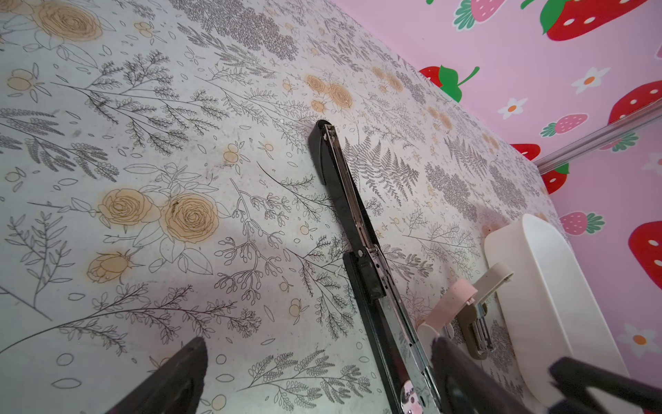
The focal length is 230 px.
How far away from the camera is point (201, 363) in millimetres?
88

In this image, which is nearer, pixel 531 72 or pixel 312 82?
pixel 312 82

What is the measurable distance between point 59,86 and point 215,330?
20.3cm

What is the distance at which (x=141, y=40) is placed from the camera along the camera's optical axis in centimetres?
21.6

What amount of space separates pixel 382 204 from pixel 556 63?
60.9cm

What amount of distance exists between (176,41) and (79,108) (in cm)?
11.6

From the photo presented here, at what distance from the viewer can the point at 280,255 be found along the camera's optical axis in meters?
0.206

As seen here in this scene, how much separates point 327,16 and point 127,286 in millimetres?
478

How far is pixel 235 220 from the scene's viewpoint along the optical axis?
197 millimetres

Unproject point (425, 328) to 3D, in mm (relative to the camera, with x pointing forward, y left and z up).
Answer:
(236, -106, -107)

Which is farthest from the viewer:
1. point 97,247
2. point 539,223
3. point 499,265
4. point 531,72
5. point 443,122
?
point 531,72

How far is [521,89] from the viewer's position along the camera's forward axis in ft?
1.917

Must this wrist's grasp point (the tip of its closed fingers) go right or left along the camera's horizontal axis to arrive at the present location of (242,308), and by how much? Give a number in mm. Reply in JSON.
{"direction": "left", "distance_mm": 59}

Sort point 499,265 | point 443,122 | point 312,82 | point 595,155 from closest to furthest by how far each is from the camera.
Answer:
point 499,265 → point 312,82 → point 443,122 → point 595,155

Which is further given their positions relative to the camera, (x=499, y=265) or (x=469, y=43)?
(x=469, y=43)

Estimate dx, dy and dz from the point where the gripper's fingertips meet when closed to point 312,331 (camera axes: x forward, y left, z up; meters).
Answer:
(0.101, 0.007, -0.039)

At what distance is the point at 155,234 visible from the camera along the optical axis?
166 mm

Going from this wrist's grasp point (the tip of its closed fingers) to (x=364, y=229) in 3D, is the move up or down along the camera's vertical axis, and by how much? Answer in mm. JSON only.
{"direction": "up", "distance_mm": 38}

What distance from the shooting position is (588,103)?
0.602 metres

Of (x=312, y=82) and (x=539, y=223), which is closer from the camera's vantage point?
(x=312, y=82)

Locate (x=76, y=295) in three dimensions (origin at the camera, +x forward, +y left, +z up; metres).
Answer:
(0.135, 0.144, -0.043)

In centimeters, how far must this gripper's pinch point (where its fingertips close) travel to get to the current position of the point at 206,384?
10.4

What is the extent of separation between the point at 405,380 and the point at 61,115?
331 mm

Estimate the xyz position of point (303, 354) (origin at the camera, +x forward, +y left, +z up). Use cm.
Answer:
(18.5, 1.4, -10.2)

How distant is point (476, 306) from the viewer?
277 mm

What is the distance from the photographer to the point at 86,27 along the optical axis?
0.640 feet

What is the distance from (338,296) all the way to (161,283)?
0.141 meters
